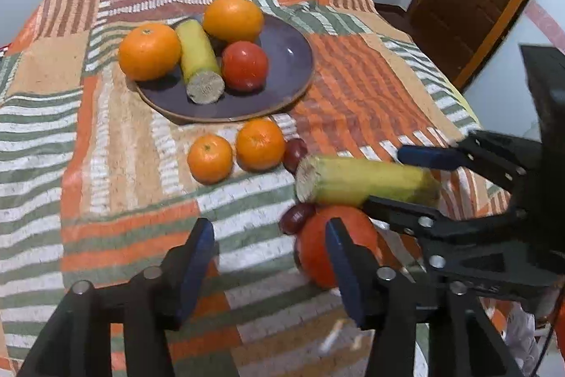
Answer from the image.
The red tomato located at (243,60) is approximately 4.2 cm in width.
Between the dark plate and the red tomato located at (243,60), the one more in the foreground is the red tomato.
